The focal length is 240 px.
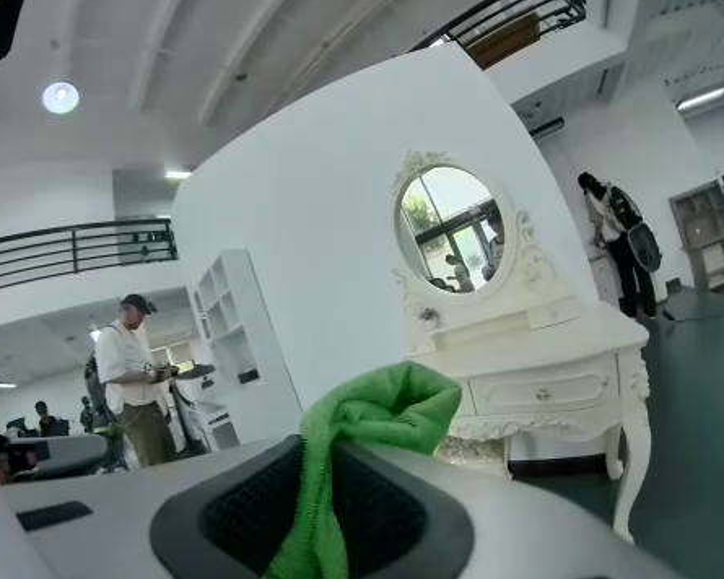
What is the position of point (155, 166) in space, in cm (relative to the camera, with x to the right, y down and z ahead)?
(-401.6, -261.1, 367.0)

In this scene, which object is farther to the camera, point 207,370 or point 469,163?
point 207,370

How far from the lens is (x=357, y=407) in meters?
0.106

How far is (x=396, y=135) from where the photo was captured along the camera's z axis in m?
1.131

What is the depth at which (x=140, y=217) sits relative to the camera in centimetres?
336.8

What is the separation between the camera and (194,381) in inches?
90.02

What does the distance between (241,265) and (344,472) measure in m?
2.095

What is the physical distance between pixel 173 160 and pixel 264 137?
156.57 inches

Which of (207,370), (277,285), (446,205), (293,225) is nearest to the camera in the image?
(446,205)

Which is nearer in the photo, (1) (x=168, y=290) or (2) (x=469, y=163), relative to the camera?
(2) (x=469, y=163)

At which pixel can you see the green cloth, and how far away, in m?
(373, 415), 0.109 m

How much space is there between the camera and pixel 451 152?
98.5 centimetres

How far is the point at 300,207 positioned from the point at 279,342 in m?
1.086

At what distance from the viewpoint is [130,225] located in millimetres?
3043

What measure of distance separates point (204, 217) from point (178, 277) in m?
1.313

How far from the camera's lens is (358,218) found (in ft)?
4.342

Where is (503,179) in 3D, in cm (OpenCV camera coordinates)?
(55.8, -43.0, 88.9)

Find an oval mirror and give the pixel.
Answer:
(451, 226)

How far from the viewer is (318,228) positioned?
1506mm
